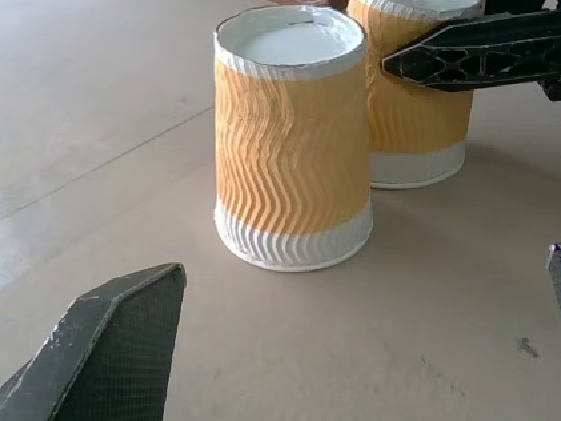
The longest measurement of the paper cup at [291, 96] is around 10 cm.
Width-wise, the paper cup at [291, 96] comes in at 6 cm.
From the viewpoint of this photo, the paper cup at [291, 96] is 18 cm away.
